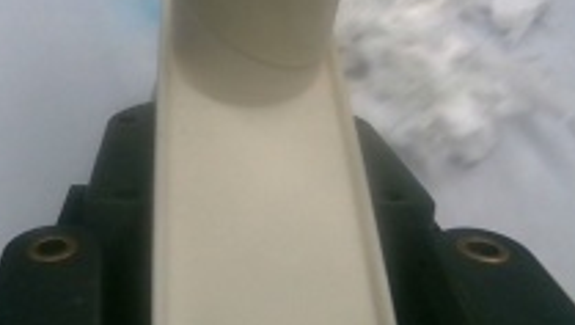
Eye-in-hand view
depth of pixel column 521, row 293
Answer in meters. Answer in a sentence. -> From where the picture was taken, pixel column 521, row 293 is about 0.070 m away.
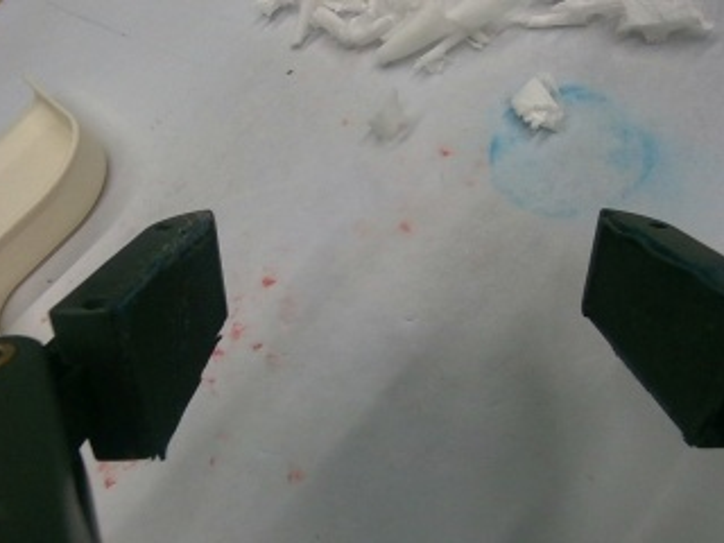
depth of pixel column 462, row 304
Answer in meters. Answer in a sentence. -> From where the picture was taken, pixel column 462, row 304 is about 0.130 m away.
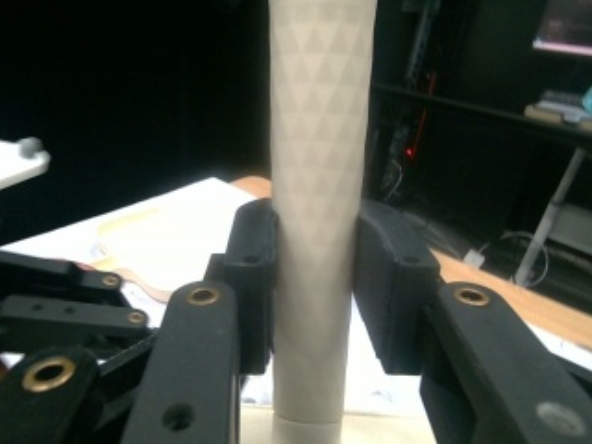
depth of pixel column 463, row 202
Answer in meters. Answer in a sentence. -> From where the picture was taken, pixel column 463, row 202 is about 1.777 m away.
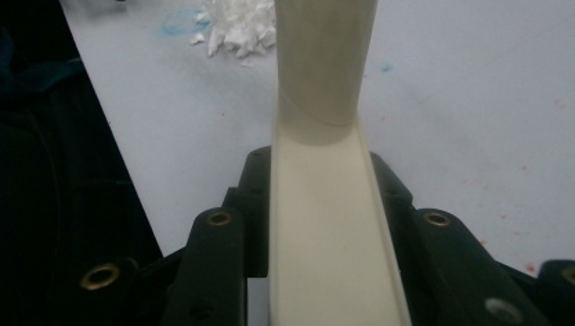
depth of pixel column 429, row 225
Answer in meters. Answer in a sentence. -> From where the picture was taken, pixel column 429, row 225 is about 0.069 m away.
